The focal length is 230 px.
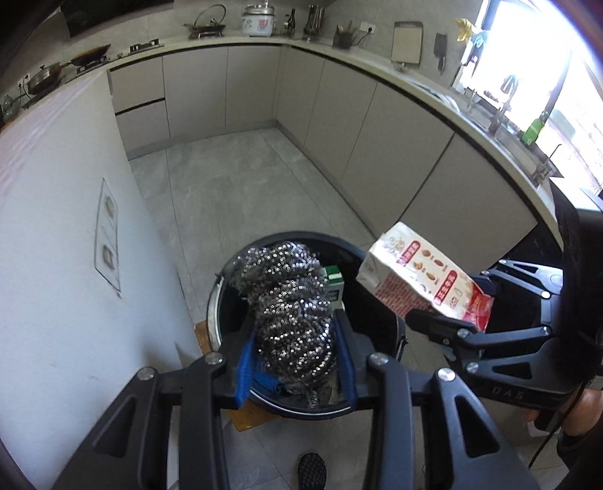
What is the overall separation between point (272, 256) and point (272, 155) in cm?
158.9

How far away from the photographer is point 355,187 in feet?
3.999

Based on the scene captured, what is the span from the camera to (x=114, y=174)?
1.082 feet

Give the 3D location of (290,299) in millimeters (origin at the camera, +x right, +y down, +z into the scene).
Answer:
(-2, 19, 102)

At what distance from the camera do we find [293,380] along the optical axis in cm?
9.1

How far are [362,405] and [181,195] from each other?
4.542 ft

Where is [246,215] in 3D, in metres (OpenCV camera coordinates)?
(-0.256, -0.223, 1.192)

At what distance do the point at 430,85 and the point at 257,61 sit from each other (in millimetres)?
1145

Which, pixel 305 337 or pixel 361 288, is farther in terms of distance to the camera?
pixel 361 288

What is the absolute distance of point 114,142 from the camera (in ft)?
1.083

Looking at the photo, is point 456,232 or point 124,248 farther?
point 456,232

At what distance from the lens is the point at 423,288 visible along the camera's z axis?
0.463 ft

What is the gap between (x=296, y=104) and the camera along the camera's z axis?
1.351 metres

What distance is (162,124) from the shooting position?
49.15 inches

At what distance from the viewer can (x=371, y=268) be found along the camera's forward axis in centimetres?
16.3

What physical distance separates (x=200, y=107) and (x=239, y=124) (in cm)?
37.1

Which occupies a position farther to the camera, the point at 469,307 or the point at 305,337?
the point at 469,307

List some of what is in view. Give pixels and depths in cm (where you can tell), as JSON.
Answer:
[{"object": "open round black trash bin", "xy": [222, 302], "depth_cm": 25.2}, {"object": "white island wall", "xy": [68, 234]}, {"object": "steel wool scourer", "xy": [290, 298], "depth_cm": 10.3}, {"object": "shoe", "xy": [312, 471]}, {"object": "milk carton", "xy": [418, 275], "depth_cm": 14.6}]
